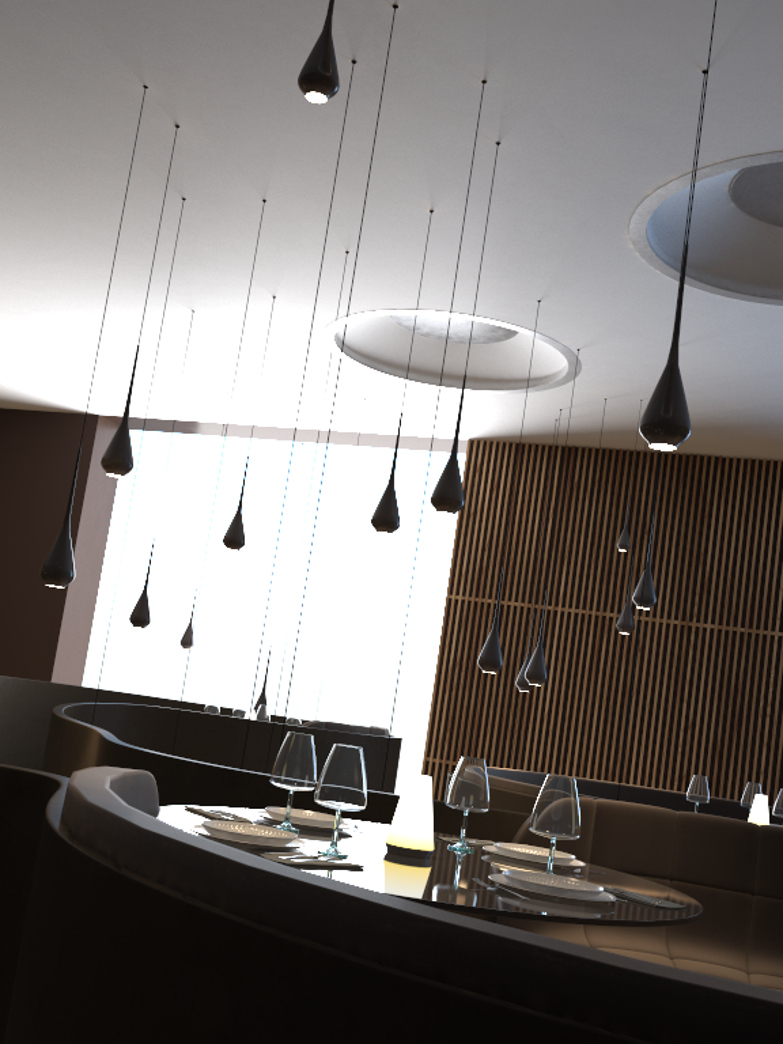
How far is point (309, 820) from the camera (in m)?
3.930
